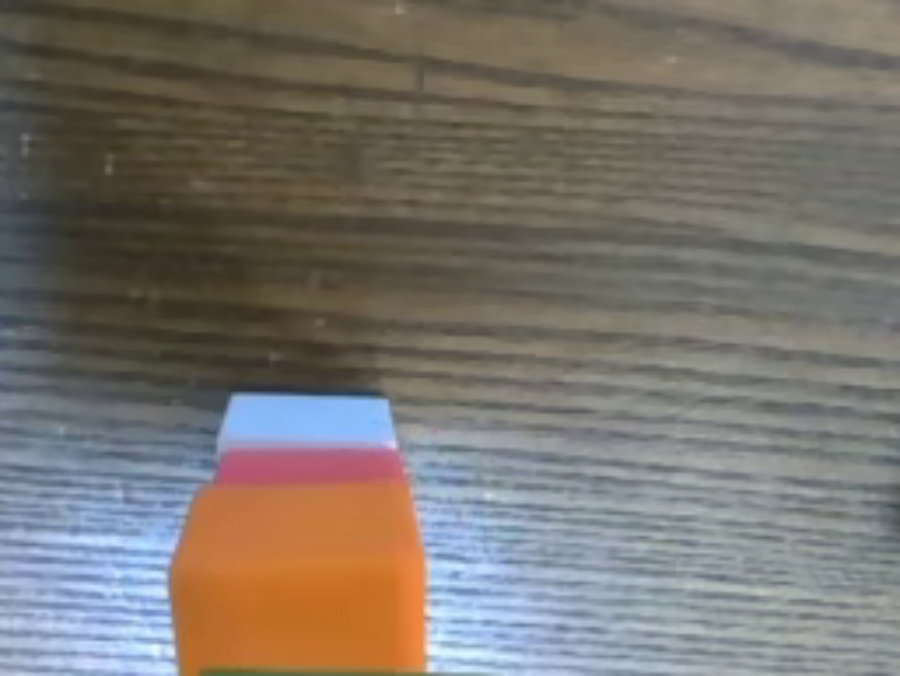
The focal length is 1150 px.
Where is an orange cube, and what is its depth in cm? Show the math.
Pixel: (295, 572)
Edges: (175, 599), (425, 574)
Span in the image = √((425 - 175)² + (599 - 574)²) = 251 px
True span ≈ 2.6 cm
Depth = focal length × true span / span in the image = 1150 × 2.6 / 251 = 11.9 cm
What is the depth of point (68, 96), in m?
0.173
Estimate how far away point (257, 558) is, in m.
0.119
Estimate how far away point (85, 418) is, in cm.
18.9
